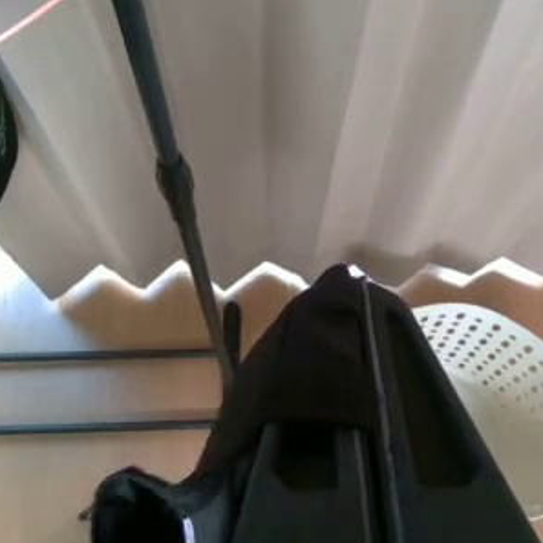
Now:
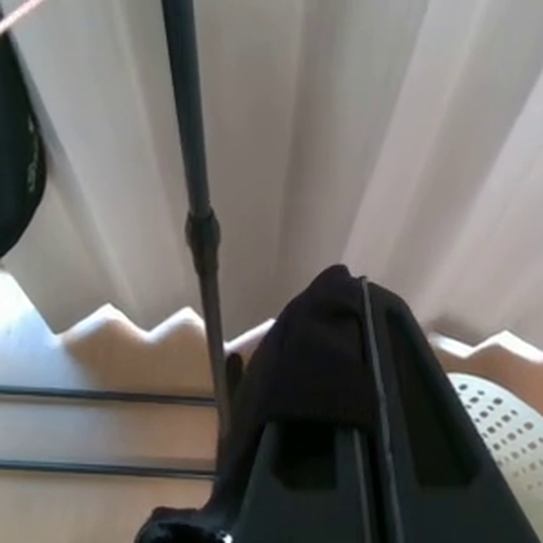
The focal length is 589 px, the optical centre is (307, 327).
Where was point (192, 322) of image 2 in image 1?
[185, 275]
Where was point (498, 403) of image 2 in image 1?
[496, 329]
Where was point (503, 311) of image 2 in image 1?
[498, 237]
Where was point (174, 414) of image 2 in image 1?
[177, 367]
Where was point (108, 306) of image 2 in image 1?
[101, 267]
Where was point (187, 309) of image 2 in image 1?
[179, 263]
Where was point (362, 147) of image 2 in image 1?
[336, 76]
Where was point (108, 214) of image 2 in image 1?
[86, 172]
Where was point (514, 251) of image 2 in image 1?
[503, 173]
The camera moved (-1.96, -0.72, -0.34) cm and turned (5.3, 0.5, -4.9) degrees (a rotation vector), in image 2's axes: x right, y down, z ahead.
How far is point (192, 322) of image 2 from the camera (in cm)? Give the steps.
Same point in image 1: (185, 275)
Lens distortion: small
Corrected for the turn = (185, 275) rotated by (-5.3, -0.5, 4.9) degrees = (183, 319)
Parallax in x = 183 - 192 = -9 px, too small to triangulate
Estimated depth ≈ 137.4 cm
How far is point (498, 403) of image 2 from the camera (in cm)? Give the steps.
Same point in image 1: (496, 329)
Lens distortion: small
Corrected for the turn = (496, 329) rotated by (-5.3, -0.5, 4.9) degrees = (488, 400)
Parallax in x = 488 - 498 = -10 px
Pixels from centre = 488 - 307 = 181 px
Depth = (focal length * move right - pixels from centre * move ahead) / parallax = (589 * (-1.96) - 181 * (-0.34)) / (-10) = (-1154.44 - (-61.54)) / (-10) = -1092.9 / (-10) = 109.3 cm
